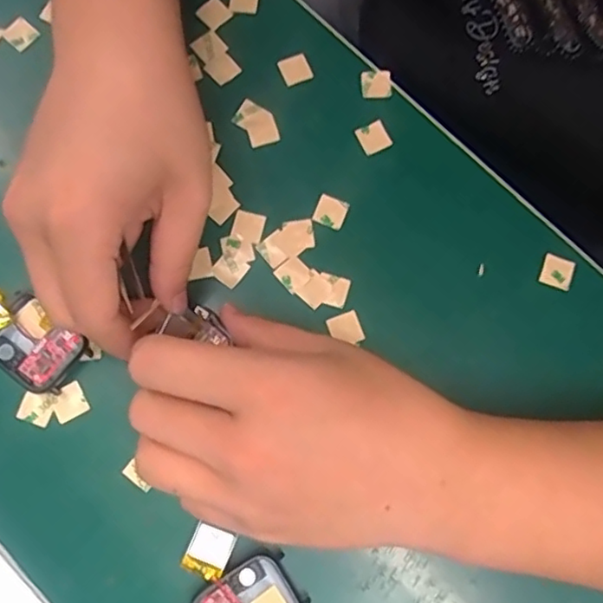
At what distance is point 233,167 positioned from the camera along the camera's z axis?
0.321m

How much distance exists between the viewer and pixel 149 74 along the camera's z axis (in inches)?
9.48

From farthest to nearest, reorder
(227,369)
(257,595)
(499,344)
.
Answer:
(499,344)
(257,595)
(227,369)

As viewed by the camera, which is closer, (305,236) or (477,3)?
(305,236)

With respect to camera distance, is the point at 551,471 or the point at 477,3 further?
the point at 477,3

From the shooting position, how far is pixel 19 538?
279 mm

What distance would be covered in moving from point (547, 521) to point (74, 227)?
20.5cm

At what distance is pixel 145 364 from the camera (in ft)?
0.734

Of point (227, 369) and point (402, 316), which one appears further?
point (402, 316)

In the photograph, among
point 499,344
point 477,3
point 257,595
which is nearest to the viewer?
point 257,595

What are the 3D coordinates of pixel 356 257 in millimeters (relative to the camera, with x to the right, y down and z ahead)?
(28, -22, 314)

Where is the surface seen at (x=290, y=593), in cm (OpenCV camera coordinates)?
(-0.5, 12.9, 27.5)

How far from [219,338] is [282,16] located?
185mm

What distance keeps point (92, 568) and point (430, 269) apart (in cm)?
21.5

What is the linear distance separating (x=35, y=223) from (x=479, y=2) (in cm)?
27.5

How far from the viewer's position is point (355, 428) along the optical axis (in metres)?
0.227

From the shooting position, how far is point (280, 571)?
0.276 metres

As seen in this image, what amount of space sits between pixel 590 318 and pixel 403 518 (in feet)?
0.483

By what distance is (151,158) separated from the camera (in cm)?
23.9

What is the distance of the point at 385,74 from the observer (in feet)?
1.098

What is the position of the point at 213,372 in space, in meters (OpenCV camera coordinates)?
(-0.032, 0.026, 0.222)

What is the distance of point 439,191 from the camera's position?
0.327 meters

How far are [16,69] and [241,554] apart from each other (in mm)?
275
